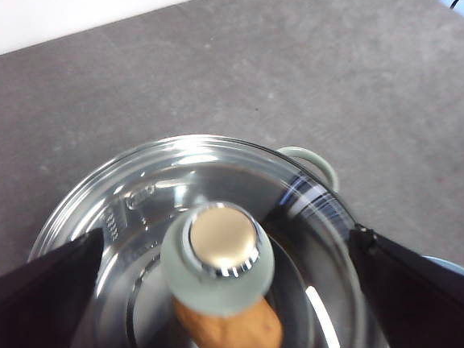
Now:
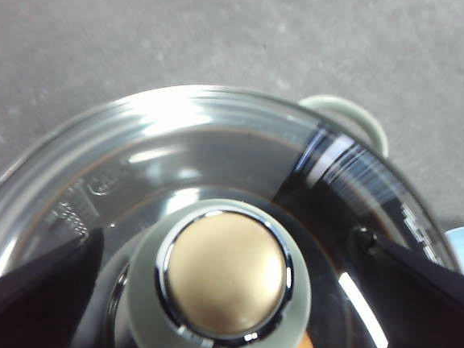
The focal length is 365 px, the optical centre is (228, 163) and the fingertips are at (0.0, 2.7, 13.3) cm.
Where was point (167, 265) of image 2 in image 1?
[190, 231]
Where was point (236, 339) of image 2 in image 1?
[228, 273]
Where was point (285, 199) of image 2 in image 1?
[270, 225]
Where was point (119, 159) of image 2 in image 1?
[149, 183]
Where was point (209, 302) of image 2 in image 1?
[214, 251]
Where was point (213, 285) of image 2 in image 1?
[216, 243]
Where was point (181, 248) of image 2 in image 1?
[198, 223]
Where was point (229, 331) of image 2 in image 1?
[223, 265]
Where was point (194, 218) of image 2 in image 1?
[206, 208]
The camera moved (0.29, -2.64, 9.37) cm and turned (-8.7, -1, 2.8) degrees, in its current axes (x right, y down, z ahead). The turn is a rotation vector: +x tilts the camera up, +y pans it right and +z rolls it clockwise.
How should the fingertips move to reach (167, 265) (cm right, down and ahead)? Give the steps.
In image 1: (190, 231)
Lens distortion: small
Corrected for the turn = (190, 231) rotated by (8.7, 1, -2.8) degrees = (199, 176)
Disparity in y = 176 - 265 = -89 px
Pixels from centre = 176 - 163 = 13 px
Depth = (focal length · move down - pixels from centre · move ahead) / disparity = (365 · (-2.64) - 13 · 9.37) / (-89) = (-963.6 - 121.81) / (-89) = -1085.41 / (-89) = 12.2 cm
Right of the camera = (x - centre x) · depth / focal length = (167 - 228) · 12.2 / 365 = -2.0 cm
Down from the camera = (y - centre y) · depth / focal length = (265 - 163) · 12.2 / 365 = 3.4 cm
From the fingertips = (right, down, depth) - fingertips = (-2.0, 3.4, 12.2) - (0.0, 2.7, 13.3) = (-2.0, 0.7, -1.1) cm
If I closed now, would that point be between the fingertips? maybe
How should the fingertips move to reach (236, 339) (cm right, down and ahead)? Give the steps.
In image 1: (228, 273)
Lens distortion: small
Corrected for the turn = (228, 273) rotated by (8.7, 1, -2.8) degrees = (238, 215)
Disparity in y = 215 - 339 = -124 px
Pixels from centre = 215 - 163 = 52 px
Depth = (focal length · move down - pixels from centre · move ahead) / disparity = (365 · (-2.64) - 52 · 9.37) / (-124) = (-963.6 - 487.24) / (-124) = -1450.84 / (-124) = 11.7 cm
Right of the camera = (x - centre x) · depth / focal length = (236 - 228) · 11.7 / 365 = 0.3 cm
Down from the camera = (y - centre y) · depth / focal length = (339 - 163) · 11.7 / 365 = 5.6 cm
From the fingertips = (right, down, depth) - fingertips = (0.3, 5.6, 11.7) - (0.0, 2.7, 13.3) = (0.3, 2.9, -1.6) cm
If I closed now, would that point be between the fingertips? no
